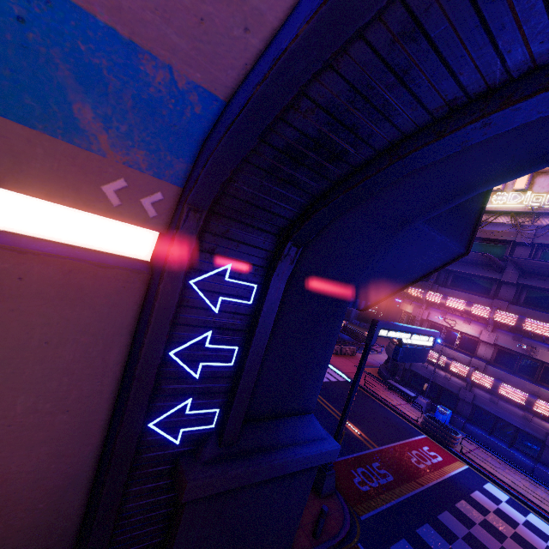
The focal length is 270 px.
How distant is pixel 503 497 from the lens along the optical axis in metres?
14.5

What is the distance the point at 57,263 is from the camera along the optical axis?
168 inches

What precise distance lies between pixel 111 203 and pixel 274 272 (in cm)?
308

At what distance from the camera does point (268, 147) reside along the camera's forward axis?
3916 millimetres

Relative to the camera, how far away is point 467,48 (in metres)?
2.62

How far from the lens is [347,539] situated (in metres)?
9.54

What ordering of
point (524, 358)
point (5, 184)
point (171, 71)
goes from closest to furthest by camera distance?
1. point (171, 71)
2. point (5, 184)
3. point (524, 358)

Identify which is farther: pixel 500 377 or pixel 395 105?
pixel 500 377

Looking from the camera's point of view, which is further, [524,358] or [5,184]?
[524,358]

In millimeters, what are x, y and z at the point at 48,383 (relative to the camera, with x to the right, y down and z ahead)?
(-3815, 1846, 4633)

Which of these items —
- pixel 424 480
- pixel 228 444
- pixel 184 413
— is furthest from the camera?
pixel 424 480

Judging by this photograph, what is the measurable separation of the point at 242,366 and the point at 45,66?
5443mm

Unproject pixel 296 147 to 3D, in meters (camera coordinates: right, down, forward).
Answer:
(0.32, -1.82, 3.96)

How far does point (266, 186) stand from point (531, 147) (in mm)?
4271

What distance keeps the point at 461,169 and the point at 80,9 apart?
5.72m

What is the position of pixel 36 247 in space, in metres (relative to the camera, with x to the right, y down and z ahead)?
(-3.62, -0.41, 4.17)

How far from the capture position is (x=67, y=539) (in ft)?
17.8

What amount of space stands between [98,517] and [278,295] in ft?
16.8

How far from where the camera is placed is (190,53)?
297cm

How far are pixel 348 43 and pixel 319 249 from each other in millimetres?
4074

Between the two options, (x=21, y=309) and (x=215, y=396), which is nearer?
(x=21, y=309)

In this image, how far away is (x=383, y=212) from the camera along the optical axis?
5945 mm

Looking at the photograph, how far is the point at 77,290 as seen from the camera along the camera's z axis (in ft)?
14.9
